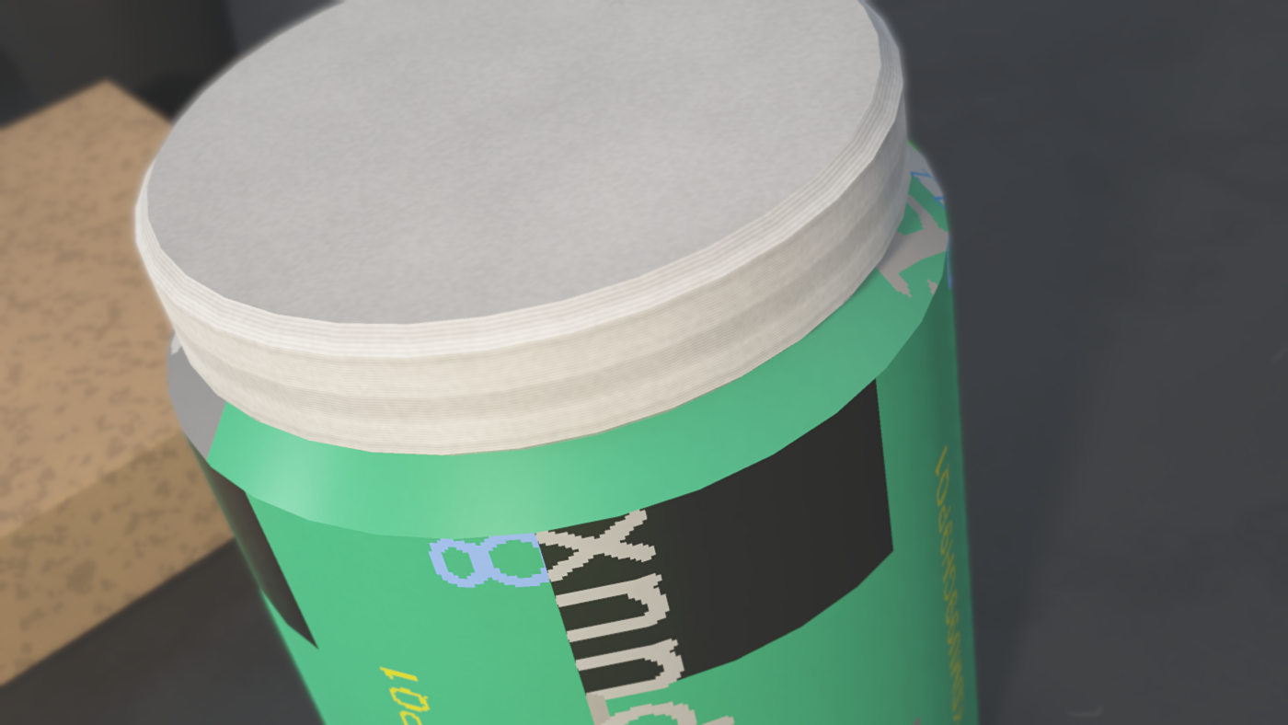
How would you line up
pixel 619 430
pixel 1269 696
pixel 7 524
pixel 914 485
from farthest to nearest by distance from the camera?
pixel 7 524 → pixel 1269 696 → pixel 914 485 → pixel 619 430

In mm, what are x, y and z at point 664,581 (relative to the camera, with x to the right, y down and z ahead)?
(2, 20, 139)

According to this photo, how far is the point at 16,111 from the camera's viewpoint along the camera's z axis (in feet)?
1.42

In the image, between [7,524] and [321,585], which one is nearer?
[321,585]

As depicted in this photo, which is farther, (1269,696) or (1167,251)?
(1167,251)

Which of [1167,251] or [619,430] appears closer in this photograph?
[619,430]

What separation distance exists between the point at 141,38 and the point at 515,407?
30.3cm

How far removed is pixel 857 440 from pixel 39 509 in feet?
0.52

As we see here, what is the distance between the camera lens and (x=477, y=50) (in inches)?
6.44

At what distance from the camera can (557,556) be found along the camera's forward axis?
0.442 ft

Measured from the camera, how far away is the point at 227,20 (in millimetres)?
418

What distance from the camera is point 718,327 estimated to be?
12.9 cm

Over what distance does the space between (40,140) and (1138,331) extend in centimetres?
24.8

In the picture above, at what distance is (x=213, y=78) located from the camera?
41.4cm

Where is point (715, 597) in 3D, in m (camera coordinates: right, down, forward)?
(0.007, 0.022, 0.142)

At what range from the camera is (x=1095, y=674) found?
21.9 cm

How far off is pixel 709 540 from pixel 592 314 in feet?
0.09

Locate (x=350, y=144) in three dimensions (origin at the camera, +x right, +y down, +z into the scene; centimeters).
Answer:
(-2.9, -2.2, 15.2)

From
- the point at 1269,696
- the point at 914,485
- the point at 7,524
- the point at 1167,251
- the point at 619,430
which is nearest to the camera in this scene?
the point at 619,430

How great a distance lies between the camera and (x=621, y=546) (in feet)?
0.44

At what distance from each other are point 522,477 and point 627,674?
25 millimetres

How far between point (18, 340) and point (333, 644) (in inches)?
6.37

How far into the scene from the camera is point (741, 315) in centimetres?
13.0
